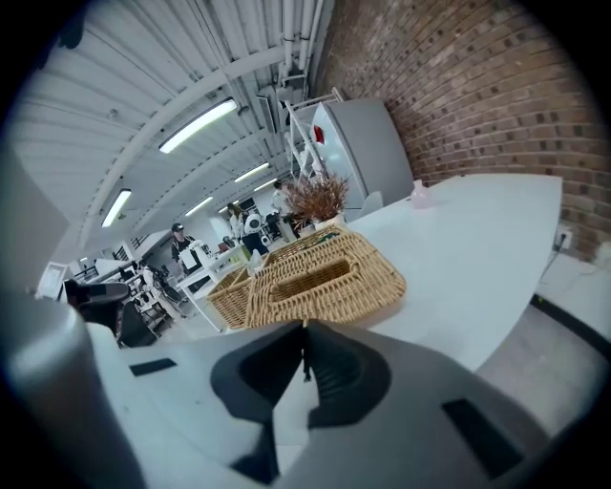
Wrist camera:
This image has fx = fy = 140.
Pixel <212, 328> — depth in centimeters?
Around 170 centimetres.
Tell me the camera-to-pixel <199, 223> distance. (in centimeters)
Around 420 centimetres.
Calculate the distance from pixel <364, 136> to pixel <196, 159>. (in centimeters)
Around 352 centimetres.
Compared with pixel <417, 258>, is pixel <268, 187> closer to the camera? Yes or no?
No.
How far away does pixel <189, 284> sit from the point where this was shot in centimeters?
Around 129 centimetres.
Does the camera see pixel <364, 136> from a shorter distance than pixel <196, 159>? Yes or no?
Yes.
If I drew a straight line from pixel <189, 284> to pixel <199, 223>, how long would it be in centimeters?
Around 394 centimetres.
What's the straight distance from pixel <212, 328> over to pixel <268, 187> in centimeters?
Around 428 centimetres.
